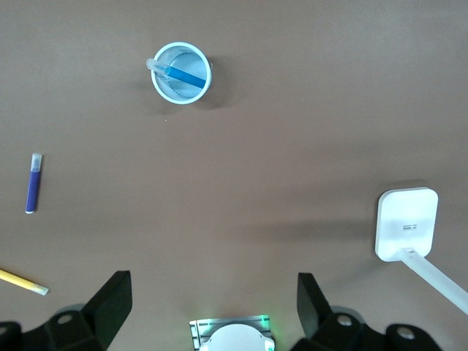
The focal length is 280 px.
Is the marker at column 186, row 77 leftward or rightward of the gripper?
left
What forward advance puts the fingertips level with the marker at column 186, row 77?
approximately 32.8 centimetres
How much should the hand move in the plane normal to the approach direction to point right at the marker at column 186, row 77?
6.8 centimetres to the left, then 18.8 centimetres up
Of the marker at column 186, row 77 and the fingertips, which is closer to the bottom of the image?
the fingertips
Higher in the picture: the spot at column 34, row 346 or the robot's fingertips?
the robot's fingertips
